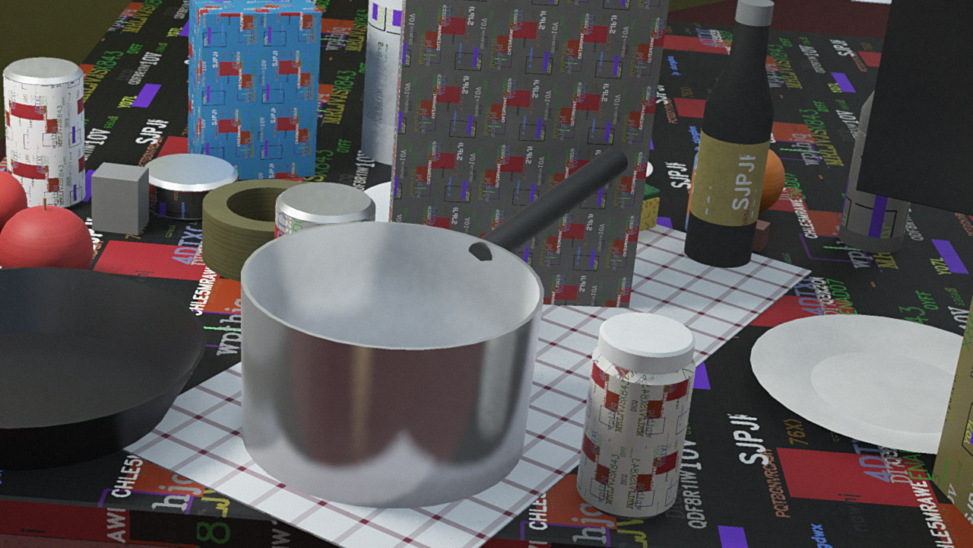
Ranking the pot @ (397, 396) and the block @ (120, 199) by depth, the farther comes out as the block.
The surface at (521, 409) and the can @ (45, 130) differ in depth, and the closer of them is the surface at (521, 409).
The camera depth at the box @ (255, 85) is 4.9 feet.
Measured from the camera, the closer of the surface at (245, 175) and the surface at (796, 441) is the surface at (796, 441).
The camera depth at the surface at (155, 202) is 4.7 feet.
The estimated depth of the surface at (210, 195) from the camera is 4.5 feet.
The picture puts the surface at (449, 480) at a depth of 3.4 feet.
